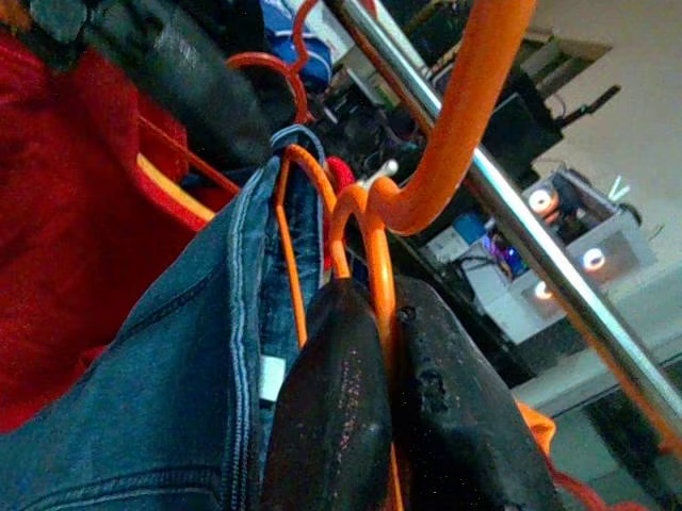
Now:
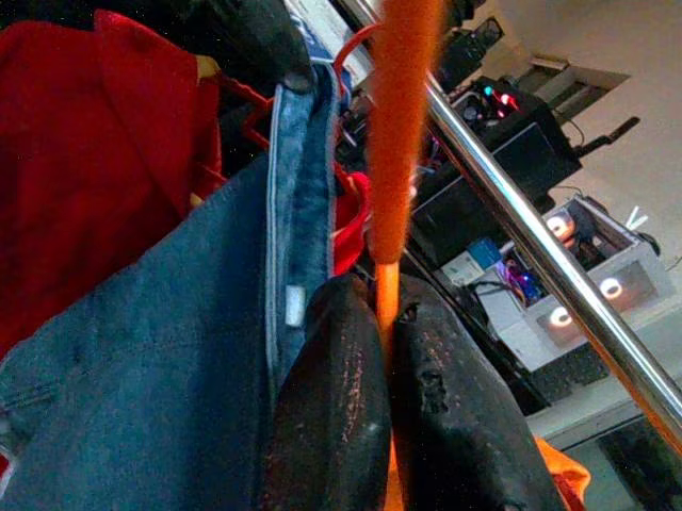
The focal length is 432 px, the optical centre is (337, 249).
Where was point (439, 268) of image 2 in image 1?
[425, 245]
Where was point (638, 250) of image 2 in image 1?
[620, 221]
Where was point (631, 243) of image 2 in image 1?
[613, 214]
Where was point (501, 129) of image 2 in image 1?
hidden
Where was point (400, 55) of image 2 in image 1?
moved
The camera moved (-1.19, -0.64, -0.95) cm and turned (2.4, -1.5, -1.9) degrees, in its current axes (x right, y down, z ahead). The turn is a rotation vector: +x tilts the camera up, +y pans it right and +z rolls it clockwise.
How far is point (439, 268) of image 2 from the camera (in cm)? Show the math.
Same point in image 1: (425, 245)
Lens distortion: small
With the camera's turn undone = (425, 245) rotated by (-2.4, 1.5, 1.9) degrees = (437, 266)
Shift in x = 437 - 439 = -2 px, too small to triangulate
Estimated depth ≈ 116.5 cm
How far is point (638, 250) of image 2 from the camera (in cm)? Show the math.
Same point in image 1: (620, 221)
Lens distortion: small
With the camera's turn undone = (620, 221) rotated by (-2.4, 1.5, 1.9) degrees = (637, 249)
Shift in x = 637 - 638 = -1 px, too small to triangulate
Estimated depth ≈ 109.3 cm
